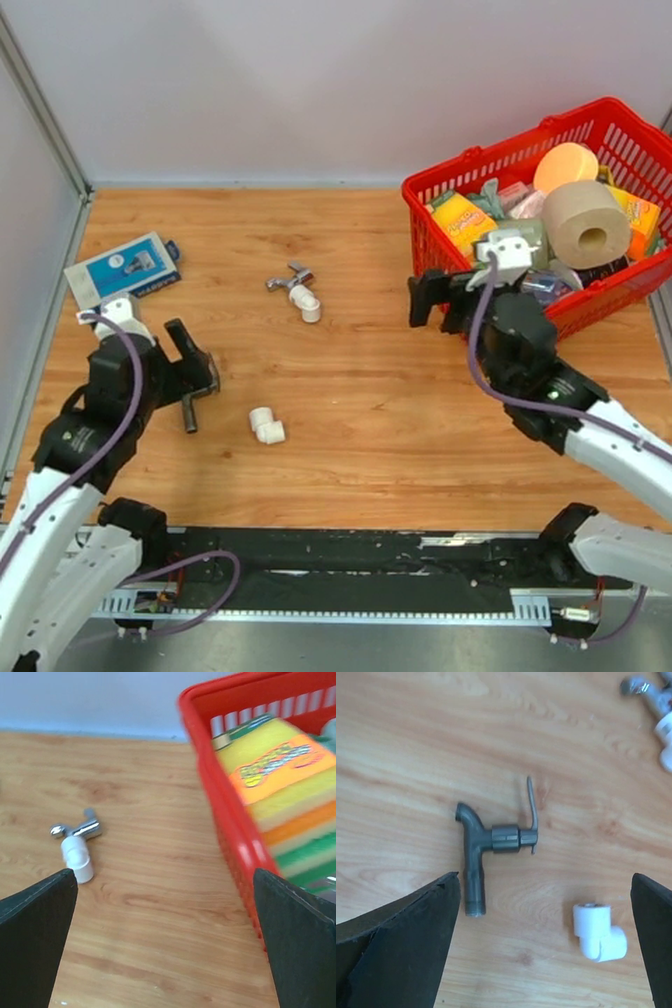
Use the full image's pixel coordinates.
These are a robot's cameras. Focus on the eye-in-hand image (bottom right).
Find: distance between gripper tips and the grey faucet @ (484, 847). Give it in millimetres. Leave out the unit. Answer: 145
